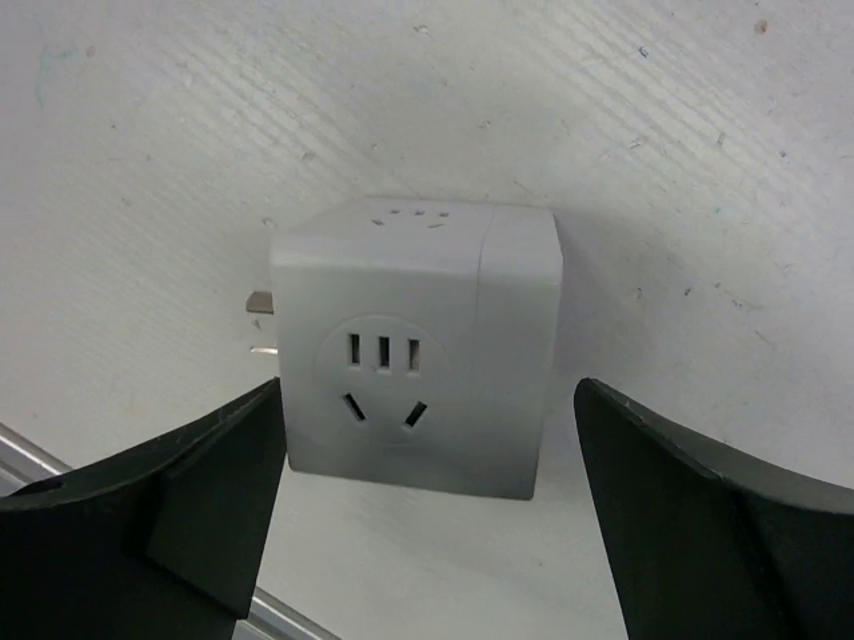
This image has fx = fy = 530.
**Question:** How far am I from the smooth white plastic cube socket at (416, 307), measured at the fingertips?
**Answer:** 0.050 m

